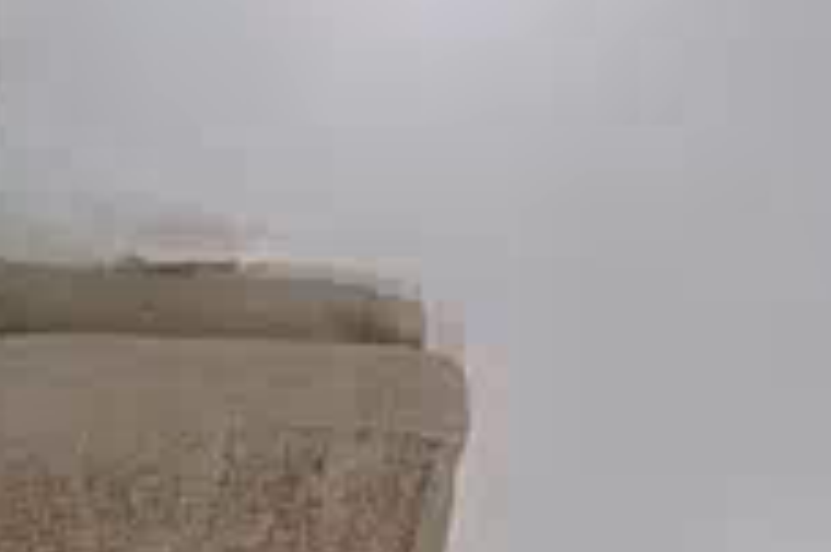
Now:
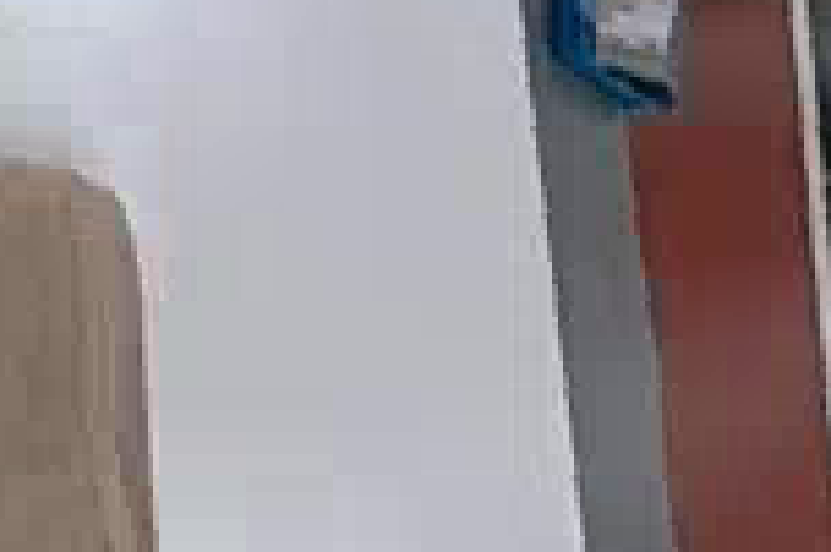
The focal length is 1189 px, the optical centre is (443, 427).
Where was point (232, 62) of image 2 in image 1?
out of view
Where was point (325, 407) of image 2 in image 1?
out of view
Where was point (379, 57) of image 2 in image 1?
out of view
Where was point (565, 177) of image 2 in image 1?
out of view
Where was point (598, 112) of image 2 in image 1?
out of view
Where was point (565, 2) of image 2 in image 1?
out of view
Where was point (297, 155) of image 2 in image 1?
out of view
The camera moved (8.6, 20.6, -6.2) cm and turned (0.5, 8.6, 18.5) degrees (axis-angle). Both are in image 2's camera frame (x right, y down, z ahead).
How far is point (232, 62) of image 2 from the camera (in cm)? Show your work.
Same point in image 1: out of view, so can't triangulate
Depth ≈ 38.7 cm
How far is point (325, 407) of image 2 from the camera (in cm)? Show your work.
Same point in image 1: out of view, so can't triangulate
Depth ≈ 42.0 cm
